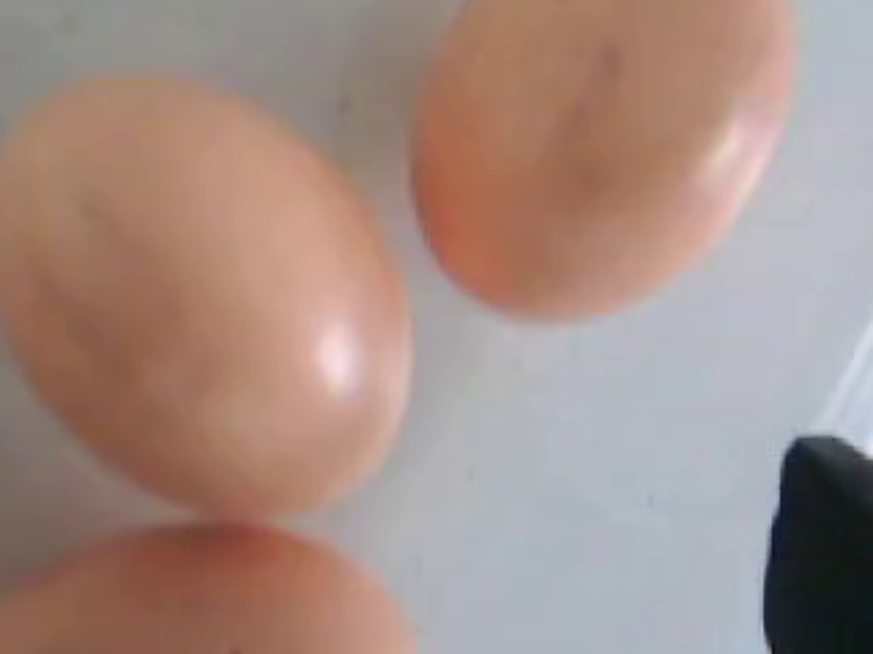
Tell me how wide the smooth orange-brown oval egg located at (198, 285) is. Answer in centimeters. about 5.5 cm
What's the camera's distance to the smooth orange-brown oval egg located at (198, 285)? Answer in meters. about 0.139 m
